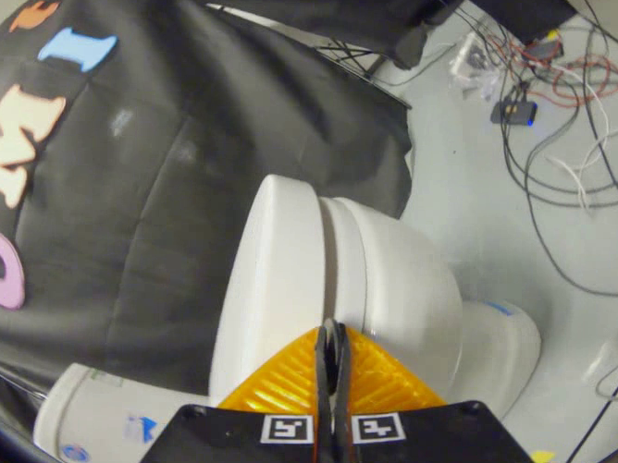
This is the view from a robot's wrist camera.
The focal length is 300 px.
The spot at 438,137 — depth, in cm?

71.4 cm

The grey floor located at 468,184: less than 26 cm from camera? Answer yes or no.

no

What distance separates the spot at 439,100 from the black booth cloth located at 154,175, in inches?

31.7 in

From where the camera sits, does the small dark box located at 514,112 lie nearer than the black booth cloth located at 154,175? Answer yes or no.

yes

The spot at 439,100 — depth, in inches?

29.0 in

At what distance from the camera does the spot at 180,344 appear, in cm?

69.9 cm

